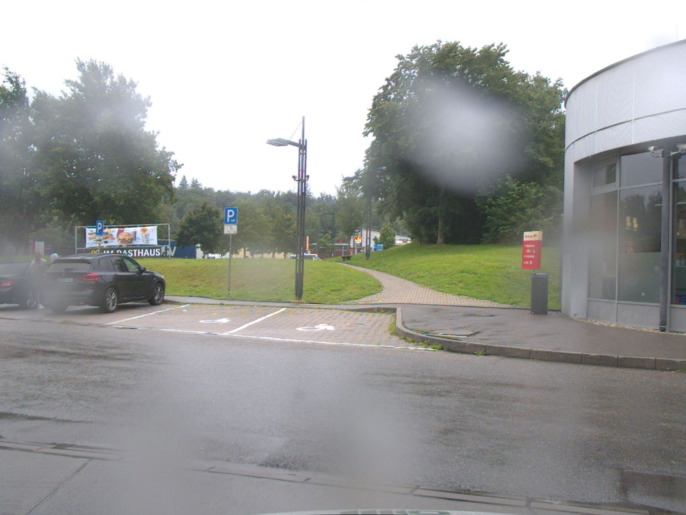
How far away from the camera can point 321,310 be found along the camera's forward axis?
1990 cm

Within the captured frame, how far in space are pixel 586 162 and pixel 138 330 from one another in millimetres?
11196

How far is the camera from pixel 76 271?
64.4 feet

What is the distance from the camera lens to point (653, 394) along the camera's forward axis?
7.92m

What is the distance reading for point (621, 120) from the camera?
580 inches

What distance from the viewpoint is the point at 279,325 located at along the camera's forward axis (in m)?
16.3

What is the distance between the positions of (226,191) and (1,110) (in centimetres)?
3513

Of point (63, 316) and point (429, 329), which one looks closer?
point (429, 329)

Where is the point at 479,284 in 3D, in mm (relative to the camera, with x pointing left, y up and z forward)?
(-5319, -989, 26765)

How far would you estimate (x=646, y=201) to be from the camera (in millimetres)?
18623

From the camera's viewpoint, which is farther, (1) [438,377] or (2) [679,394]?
(1) [438,377]

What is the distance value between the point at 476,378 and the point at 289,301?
48.0 feet

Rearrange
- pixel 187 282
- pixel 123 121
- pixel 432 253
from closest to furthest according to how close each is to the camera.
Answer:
pixel 187 282 → pixel 432 253 → pixel 123 121

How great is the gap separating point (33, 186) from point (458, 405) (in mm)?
58653

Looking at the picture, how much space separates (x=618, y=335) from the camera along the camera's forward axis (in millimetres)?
12505

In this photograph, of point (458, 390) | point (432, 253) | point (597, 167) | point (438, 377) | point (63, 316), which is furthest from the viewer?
point (432, 253)

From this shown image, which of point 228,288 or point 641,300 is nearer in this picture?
point 641,300

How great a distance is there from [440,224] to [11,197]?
105 feet

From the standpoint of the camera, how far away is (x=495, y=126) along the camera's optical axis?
40.3 meters

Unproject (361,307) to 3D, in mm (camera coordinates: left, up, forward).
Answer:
(-523, -1334, 19609)

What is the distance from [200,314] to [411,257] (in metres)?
22.1

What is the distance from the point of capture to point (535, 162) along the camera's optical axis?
1680 inches

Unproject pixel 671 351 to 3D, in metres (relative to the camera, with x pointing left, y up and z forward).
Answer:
(-4.92, -1.34, 10.27)
